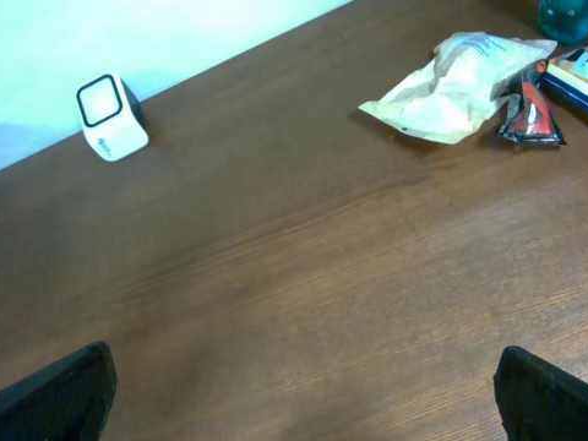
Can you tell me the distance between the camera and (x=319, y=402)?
1.301ft

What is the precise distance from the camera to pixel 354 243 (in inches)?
18.64

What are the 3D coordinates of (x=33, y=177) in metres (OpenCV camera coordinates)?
(-0.493, -0.083, 0.760)

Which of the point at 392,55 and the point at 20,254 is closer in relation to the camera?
the point at 392,55

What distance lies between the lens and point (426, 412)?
0.363 meters

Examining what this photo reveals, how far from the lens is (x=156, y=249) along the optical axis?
1.864 feet

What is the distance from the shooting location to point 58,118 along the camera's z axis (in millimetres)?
767

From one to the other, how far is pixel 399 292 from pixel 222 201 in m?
0.283

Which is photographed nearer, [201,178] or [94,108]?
[201,178]

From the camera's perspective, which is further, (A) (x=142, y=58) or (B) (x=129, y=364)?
(A) (x=142, y=58)

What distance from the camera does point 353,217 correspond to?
492mm

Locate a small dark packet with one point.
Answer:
[528, 116]

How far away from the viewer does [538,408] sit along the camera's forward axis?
0.253 feet

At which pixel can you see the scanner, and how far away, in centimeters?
(112, 119), 65.7 centimeters

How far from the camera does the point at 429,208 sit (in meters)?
0.465

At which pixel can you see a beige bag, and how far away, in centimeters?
(453,90), 50.4 centimeters

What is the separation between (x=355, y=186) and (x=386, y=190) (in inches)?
1.58

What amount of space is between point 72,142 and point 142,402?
54.7 centimetres

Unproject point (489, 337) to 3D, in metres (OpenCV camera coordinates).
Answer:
(0.188, 0.113, 0.376)

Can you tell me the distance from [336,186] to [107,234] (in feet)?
1.185
